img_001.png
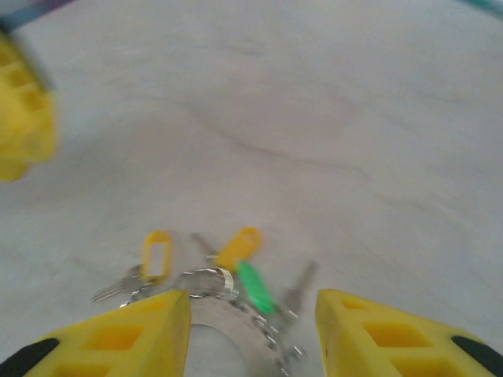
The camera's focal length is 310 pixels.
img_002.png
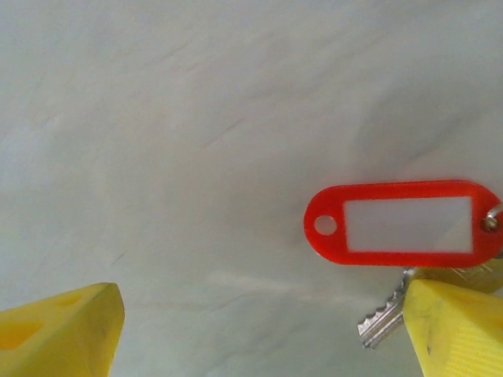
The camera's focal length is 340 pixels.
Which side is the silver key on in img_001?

left

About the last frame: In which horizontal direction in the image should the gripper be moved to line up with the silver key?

right

